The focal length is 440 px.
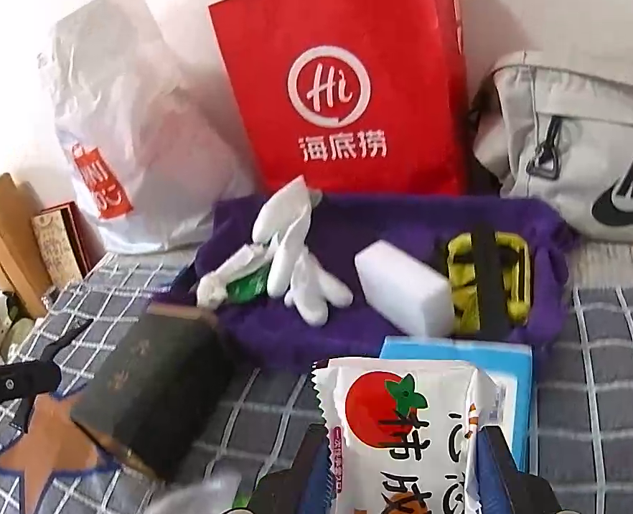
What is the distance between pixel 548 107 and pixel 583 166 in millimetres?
63

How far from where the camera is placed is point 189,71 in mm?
583

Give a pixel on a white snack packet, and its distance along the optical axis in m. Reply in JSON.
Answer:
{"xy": [407, 458], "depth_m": 0.103}

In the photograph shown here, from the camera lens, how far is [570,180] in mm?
355

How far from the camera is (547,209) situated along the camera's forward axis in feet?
1.194

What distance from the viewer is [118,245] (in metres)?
0.579

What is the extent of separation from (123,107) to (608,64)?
18.71 inches

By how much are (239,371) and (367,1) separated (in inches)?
13.29

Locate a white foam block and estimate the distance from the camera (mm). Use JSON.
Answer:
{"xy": [403, 286], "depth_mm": 304}

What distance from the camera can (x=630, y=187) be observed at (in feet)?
1.059

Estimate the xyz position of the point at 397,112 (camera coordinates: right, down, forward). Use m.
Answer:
(0.073, -0.140, 0.406)

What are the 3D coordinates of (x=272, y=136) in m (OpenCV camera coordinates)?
(-0.052, -0.134, 0.478)

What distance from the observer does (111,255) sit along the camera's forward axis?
595mm

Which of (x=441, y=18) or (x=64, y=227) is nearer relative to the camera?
(x=441, y=18)

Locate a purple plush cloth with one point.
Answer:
(382,332)

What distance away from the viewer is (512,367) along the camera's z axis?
21.7 cm

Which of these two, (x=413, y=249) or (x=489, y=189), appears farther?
(x=489, y=189)

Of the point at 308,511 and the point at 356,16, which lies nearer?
the point at 308,511

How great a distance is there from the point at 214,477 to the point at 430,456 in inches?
8.69

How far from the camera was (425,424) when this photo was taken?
0.105 meters
